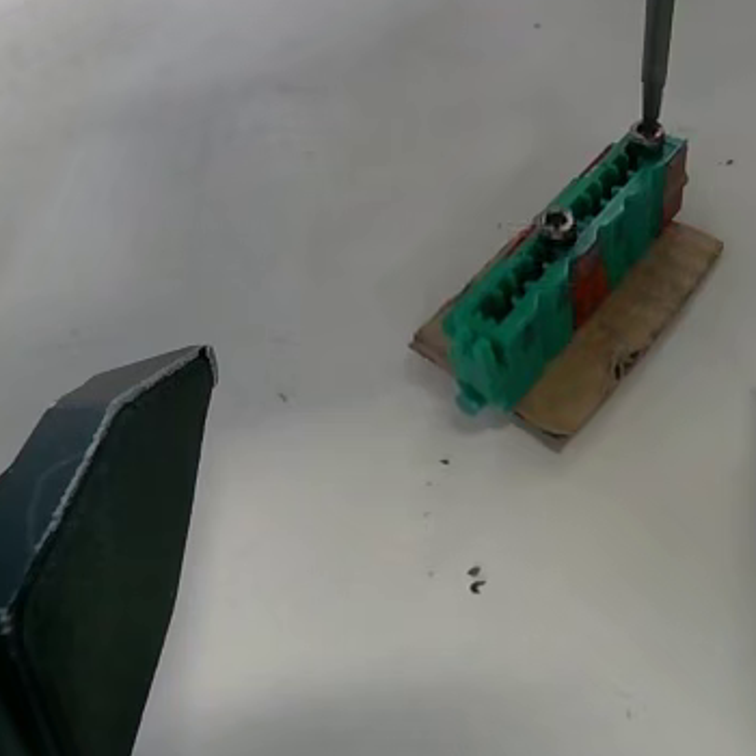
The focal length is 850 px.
### The small green plastic block at (517, 314) should sit in the middle of the final image. Trimming is not allowed, only adding canvas: which side, left or right?
right

### In the picture, is moving to the small green plastic block at (517, 314) from the centre a move away from or towards the right edge?
towards

